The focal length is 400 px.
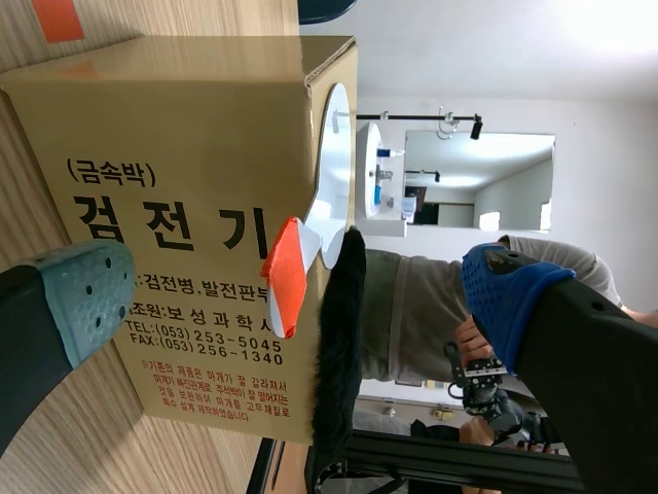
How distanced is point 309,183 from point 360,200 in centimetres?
208.1

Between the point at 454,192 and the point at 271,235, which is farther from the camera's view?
the point at 454,192

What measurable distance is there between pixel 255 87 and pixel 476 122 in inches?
69.54

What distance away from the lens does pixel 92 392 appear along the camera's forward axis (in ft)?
0.583

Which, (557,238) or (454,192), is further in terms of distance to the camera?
(454,192)

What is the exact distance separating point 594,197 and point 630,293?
57.5 centimetres

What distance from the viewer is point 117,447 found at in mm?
197

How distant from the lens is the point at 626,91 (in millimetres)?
2062

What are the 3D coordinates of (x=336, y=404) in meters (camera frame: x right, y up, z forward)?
(0.001, -0.069, 0.172)

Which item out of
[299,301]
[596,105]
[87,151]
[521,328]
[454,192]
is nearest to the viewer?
[521,328]

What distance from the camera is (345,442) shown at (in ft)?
0.626

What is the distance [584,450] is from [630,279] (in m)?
2.681

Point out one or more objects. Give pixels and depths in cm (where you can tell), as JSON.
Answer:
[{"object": "person", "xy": [411, 310]}, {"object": "handle", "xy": [285, 279], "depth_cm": 9.7}]

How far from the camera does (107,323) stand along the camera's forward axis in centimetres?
10.4

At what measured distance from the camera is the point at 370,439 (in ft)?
2.655

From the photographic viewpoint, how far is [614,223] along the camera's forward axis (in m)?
2.218

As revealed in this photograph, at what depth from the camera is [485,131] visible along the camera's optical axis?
7.662 ft

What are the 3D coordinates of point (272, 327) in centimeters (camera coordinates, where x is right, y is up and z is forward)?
(-1.4, -1.9, 9.2)
